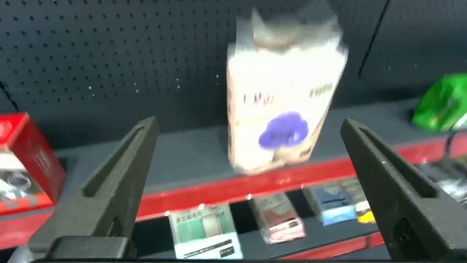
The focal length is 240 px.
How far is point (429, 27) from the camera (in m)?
0.679
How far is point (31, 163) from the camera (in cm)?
30.5
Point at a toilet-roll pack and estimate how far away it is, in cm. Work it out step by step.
Location: (284, 109)
Endpoints: (227, 88), (336, 86)
Size in pixels = √((336 - 227)² + (88 - 86)²) = 109 px
Physical size ≈ 14.9 cm
Depth = focal length × physical size / size in pixels = 240 × 14.9 / 109 = 32.8 cm
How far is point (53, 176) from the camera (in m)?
0.349
